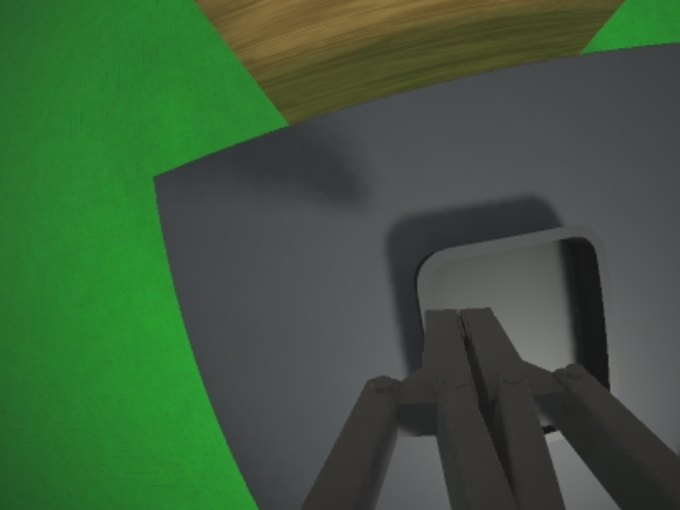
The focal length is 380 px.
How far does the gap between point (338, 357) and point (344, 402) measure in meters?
0.03

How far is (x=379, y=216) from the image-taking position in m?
0.21

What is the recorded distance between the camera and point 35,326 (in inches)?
53.71

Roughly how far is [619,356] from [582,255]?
7.7 cm

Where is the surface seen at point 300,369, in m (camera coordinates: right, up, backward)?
(-0.024, -0.066, -0.214)

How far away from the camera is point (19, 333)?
1.39 meters

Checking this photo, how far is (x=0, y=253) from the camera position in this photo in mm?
1413

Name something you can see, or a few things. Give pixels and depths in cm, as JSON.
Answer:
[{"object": "tray", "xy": [534, 298], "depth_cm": 19.2}]

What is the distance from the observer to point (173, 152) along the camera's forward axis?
4.115ft

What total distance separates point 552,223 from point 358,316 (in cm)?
12.3

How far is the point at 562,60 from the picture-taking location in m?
0.19

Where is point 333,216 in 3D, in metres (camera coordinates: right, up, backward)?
(-0.004, 0.021, -0.212)

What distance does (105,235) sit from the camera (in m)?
1.30

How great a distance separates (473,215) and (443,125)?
5.4cm

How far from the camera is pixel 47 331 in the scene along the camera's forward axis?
1.35 metres
